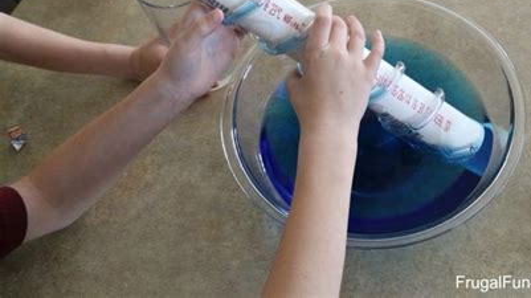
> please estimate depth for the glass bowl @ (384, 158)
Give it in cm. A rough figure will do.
Roughly 87 centimetres.
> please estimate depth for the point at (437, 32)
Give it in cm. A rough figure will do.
Roughly 94 centimetres.
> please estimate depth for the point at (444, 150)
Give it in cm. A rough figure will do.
Roughly 84 centimetres.
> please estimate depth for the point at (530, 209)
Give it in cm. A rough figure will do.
Roughly 83 centimetres.
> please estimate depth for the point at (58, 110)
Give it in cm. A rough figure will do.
Roughly 96 centimetres.
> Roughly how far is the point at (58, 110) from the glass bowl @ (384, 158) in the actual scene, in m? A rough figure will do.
Around 0.36 metres.
